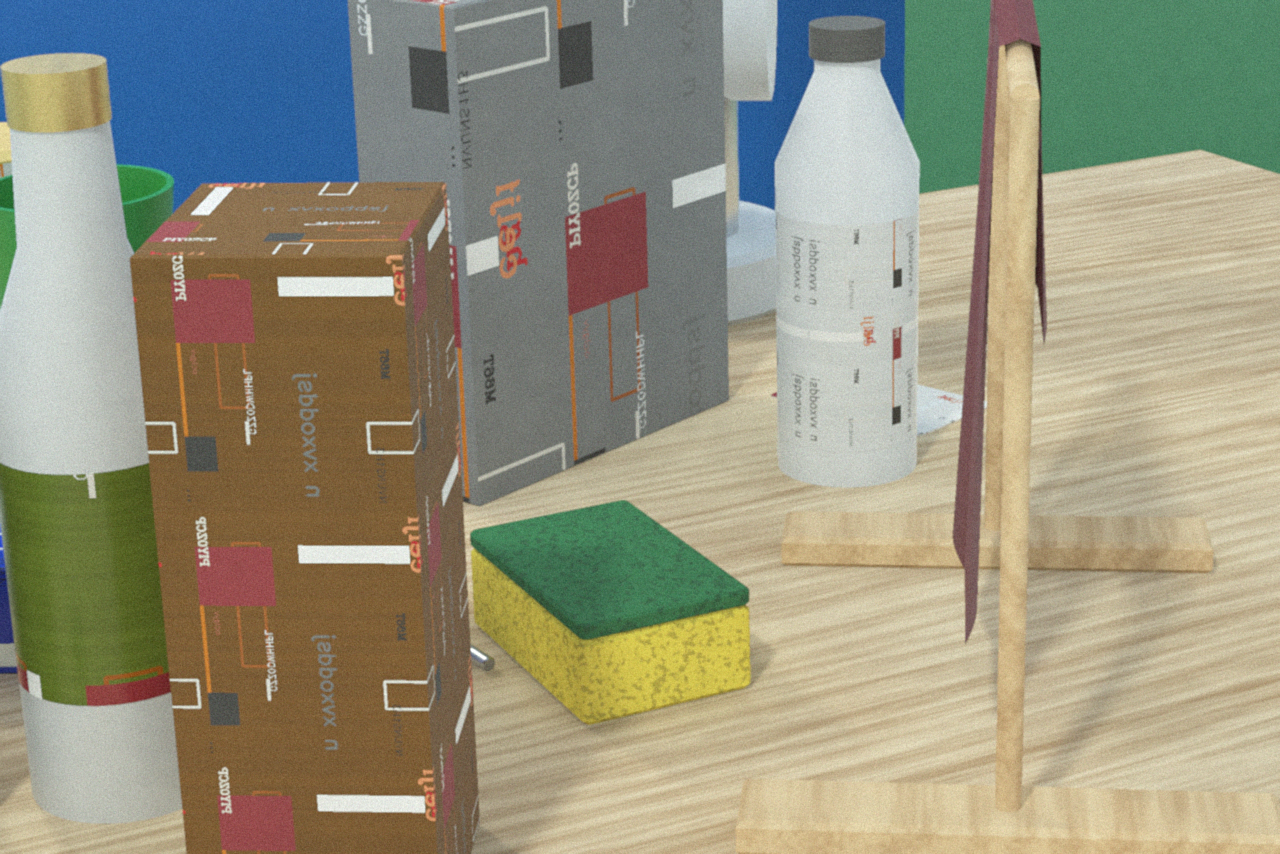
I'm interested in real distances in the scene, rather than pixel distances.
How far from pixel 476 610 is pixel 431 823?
0.225 meters

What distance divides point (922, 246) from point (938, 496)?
0.379 meters

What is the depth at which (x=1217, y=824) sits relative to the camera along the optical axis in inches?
29.46

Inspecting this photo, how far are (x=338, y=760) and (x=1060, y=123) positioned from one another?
3.945 m

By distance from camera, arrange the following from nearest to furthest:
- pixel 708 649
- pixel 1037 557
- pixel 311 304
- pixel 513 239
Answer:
pixel 311 304 → pixel 708 649 → pixel 1037 557 → pixel 513 239

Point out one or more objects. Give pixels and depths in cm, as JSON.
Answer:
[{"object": "sponge", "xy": [611, 610], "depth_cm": 84.5}, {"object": "box", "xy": [310, 517], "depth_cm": 67.3}]

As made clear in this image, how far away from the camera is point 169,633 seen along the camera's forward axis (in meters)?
0.687

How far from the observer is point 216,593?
68.2 cm

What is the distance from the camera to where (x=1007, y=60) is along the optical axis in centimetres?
73.4

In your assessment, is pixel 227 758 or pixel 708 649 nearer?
pixel 227 758

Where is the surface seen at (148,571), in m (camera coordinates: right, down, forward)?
(-0.148, 0.043, 0.771)

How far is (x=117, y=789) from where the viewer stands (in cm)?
78.9

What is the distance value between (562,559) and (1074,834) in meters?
0.220

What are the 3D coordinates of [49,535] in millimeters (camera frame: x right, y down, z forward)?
(-175, 32, 762)

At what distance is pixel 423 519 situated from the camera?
0.680 meters

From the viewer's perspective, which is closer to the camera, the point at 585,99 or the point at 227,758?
the point at 227,758

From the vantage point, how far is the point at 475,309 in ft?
3.328

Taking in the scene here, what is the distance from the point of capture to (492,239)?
39.92 inches
